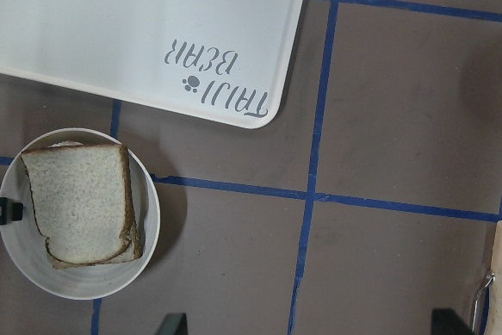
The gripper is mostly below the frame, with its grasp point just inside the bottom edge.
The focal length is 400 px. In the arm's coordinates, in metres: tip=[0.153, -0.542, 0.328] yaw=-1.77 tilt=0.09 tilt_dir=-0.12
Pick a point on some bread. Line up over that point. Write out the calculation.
Bread: pixel (81, 193)
Where the gripper would land: (290, 220)
Error right in the image: about -0.238 m
Error up in the image: about 0.041 m
Image right, in the arm's axes = (cos(yaw), sin(yaw)) = (cos(-1.77), sin(-1.77)) = (-0.198, -0.980)
Image up, in the arm's axes = (-sin(yaw), cos(yaw)) = (0.980, -0.198)
Move = error right * image right + error up * image up = -0.238 * (-0.198, -0.980) + 0.041 * (0.980, -0.198) = (0.087, 0.225) m
New position = tip + move = (0.153, -0.542) + (0.087, 0.225) = (0.240, -0.317) m
Distance to move = sqrt(0.087^2 + 0.225^2) = 0.241 m
Lined up before moving (within 0.02 m)? 0.241 >= 0.02, so no
